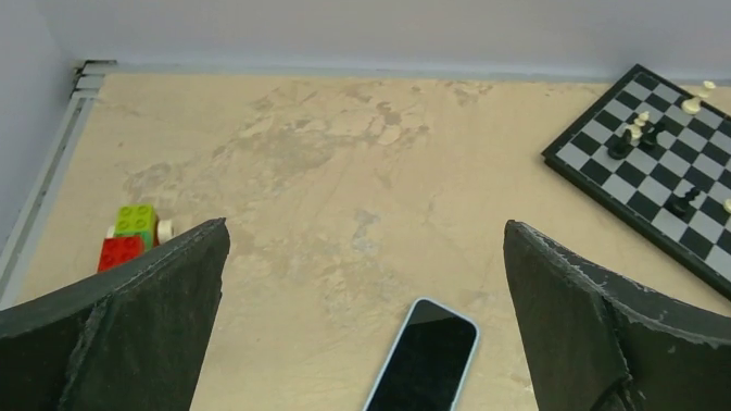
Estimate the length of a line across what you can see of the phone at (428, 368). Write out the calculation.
True size ≈ 7.4 cm
Opposite edges: (390, 351), (462, 383)
Size in pixels = √((462 − 390)² + (383 − 351)²) = 79 px
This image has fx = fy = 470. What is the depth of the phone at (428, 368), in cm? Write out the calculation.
Distance = focal length × true size ÷ size in pixels = 470 × 7.4 ÷ 79 = 44.0 cm
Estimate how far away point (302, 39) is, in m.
0.69
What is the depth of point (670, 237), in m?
0.57
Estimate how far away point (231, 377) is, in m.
0.43
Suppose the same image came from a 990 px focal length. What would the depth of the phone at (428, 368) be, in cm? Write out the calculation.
Distance = focal length × true size ÷ size in pixels = 990 × 7.4 ÷ 79 = 92.7 cm
